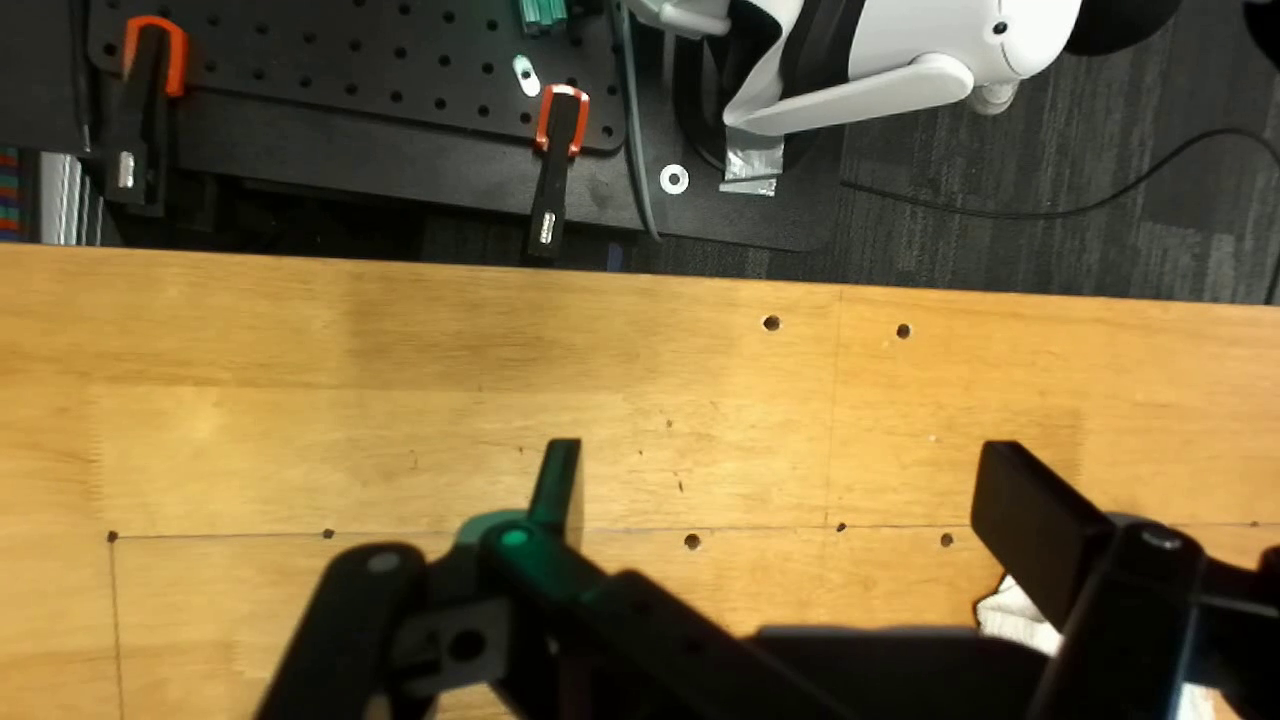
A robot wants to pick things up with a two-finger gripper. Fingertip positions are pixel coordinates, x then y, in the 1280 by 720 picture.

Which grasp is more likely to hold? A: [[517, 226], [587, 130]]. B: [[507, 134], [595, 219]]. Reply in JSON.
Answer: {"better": "B", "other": "slips"}

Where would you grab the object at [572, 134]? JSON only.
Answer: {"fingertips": [[519, 178], [577, 195]]}

